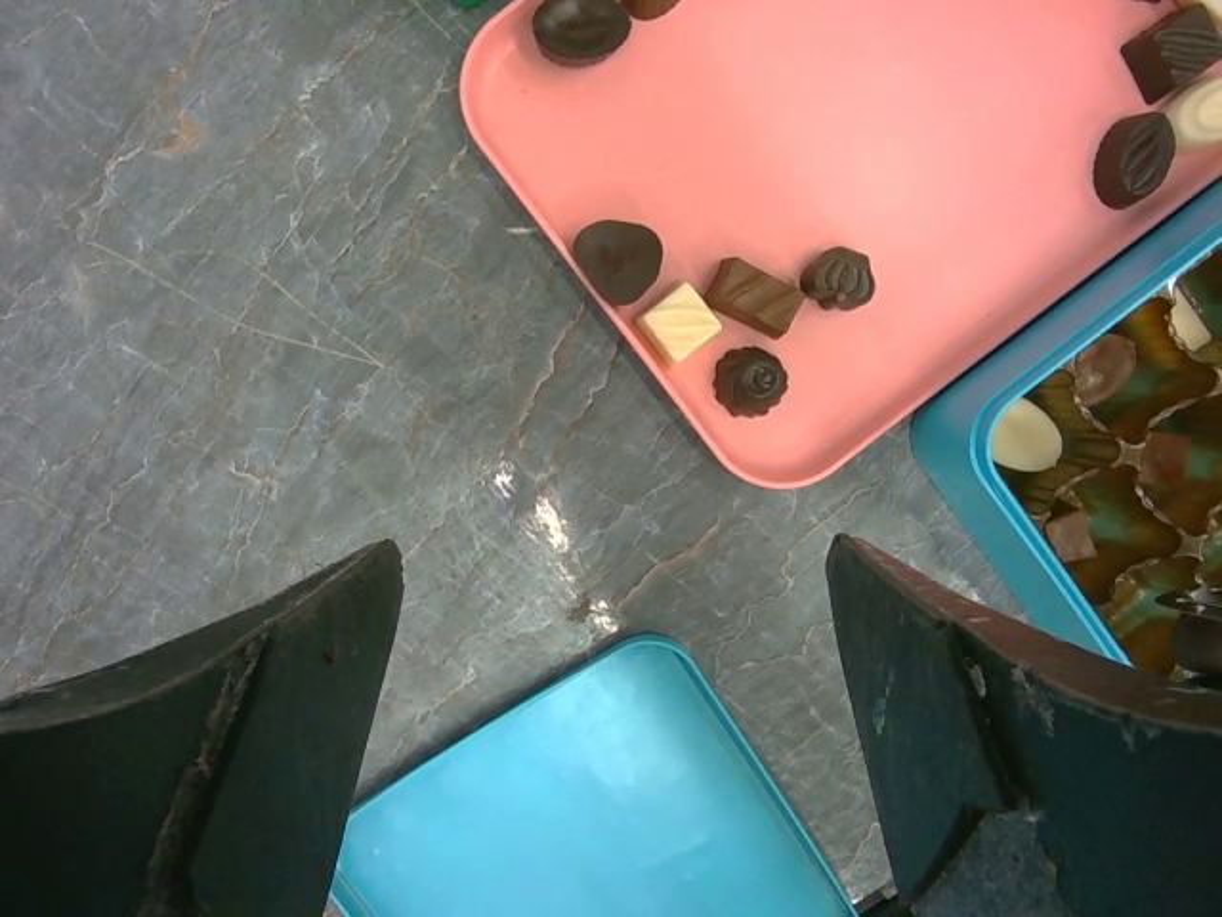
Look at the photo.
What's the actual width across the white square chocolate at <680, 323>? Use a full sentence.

The white square chocolate at <680, 323> is approximately 2.6 cm in width.

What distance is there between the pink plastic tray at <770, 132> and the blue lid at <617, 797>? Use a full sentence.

As the crow flies, the pink plastic tray at <770, 132> to the blue lid at <617, 797> is 28.7 cm.

